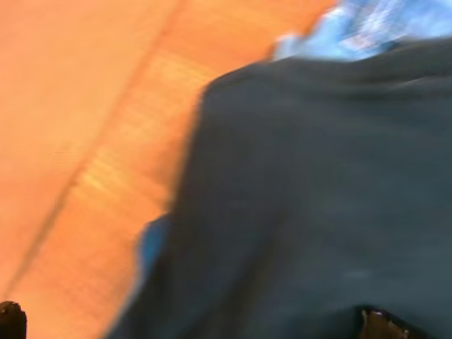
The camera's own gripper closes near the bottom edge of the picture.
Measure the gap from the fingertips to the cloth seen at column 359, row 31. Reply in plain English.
The cloth seen at column 359, row 31 is located 17.8 cm from the end effector's fingertips.
